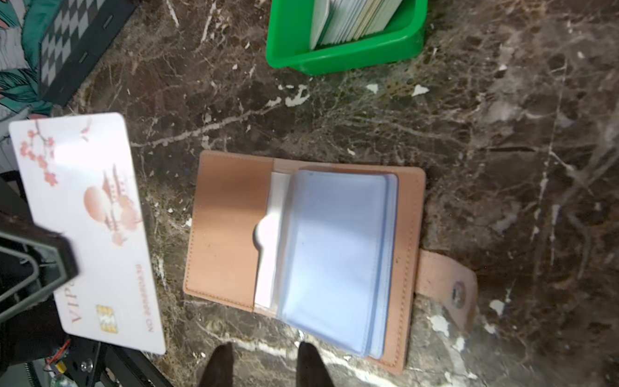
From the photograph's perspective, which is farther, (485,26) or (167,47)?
(167,47)

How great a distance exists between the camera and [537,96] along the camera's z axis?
166mm

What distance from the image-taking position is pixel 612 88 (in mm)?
153

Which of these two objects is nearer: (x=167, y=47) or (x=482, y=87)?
(x=482, y=87)

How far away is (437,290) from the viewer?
17.4 centimetres

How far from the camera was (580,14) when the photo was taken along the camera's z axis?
0.16m

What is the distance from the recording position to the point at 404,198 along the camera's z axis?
18.4cm

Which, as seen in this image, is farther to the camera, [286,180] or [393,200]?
[286,180]

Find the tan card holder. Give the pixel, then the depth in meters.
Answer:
[228, 230], 0.224 meters

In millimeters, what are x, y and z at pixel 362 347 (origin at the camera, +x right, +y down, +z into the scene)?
(27, 80, 183)

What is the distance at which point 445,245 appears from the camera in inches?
7.04

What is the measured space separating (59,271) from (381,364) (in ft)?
0.55

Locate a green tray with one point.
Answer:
(300,51)

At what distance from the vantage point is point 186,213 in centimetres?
28.5

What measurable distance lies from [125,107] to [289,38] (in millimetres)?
279

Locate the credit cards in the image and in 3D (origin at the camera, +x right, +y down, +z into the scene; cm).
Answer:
[89, 221], at (-8.0, 1.0, 10.3)

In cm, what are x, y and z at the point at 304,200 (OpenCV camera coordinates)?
(-0.5, 0.4, 21.1)

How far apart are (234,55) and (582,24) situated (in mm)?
227

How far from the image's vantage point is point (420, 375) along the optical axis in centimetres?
17.8

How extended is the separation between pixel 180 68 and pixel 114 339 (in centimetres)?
27.4
